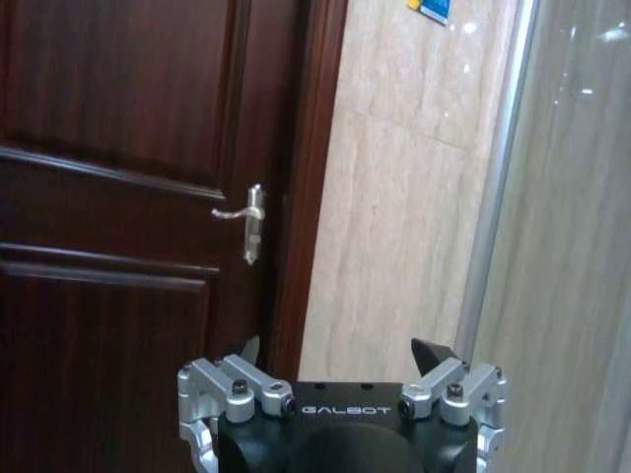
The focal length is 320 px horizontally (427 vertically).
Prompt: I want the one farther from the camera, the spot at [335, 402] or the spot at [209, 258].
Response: The spot at [209, 258]

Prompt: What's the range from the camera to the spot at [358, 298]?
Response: 78.7 cm

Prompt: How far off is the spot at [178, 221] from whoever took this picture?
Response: 70.4 cm

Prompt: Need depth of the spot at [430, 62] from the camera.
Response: 78.2 cm

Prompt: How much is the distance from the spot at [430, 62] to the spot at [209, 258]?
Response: 63.1 cm

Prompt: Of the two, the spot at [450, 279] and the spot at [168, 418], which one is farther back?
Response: The spot at [450, 279]

